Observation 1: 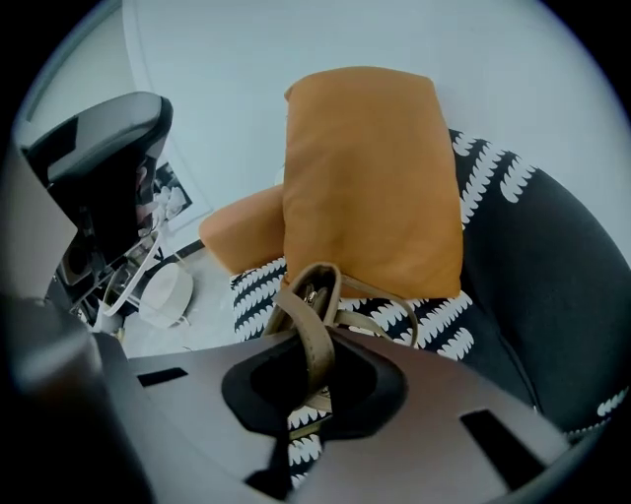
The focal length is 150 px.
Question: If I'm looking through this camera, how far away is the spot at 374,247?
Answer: 23.6 cm.

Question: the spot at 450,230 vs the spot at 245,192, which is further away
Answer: The spot at 245,192.

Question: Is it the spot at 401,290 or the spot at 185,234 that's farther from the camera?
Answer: The spot at 185,234.

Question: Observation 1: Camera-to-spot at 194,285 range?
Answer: 103.1 cm.

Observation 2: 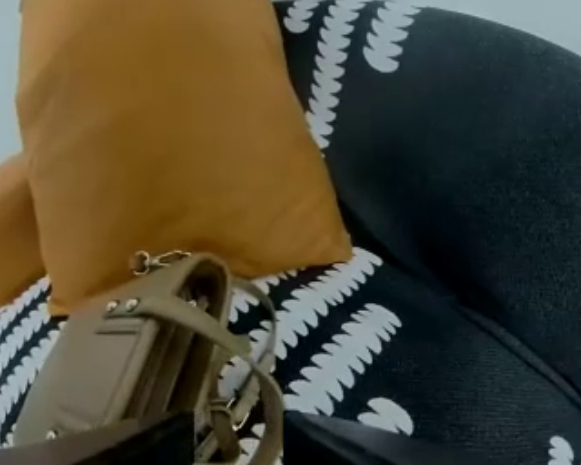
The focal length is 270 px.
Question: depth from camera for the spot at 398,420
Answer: 21.3 cm.

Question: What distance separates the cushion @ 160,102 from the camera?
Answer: 24.6 cm.

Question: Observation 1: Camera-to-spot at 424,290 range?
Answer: 25.2 cm.

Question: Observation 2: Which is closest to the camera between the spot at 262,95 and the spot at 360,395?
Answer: The spot at 360,395.

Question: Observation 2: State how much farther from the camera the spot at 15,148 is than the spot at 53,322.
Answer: 57.7 cm.

